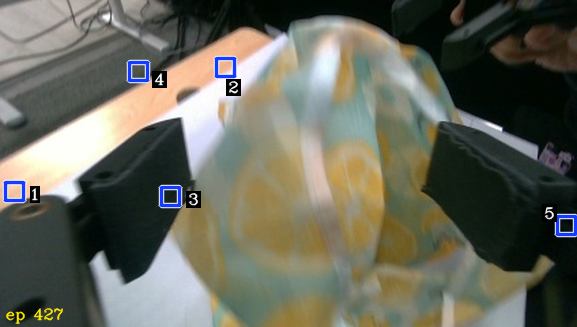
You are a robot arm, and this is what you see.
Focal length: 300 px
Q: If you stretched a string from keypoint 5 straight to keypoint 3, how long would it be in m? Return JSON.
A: {"answer_m": 0.095}
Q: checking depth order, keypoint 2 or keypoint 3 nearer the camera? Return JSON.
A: {"answer": "keypoint 3"}
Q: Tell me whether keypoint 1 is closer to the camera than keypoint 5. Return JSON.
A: {"answer": false}
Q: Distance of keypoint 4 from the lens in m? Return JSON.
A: {"answer_m": 1.475}
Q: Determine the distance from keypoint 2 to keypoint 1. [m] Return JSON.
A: {"answer_m": 0.357}
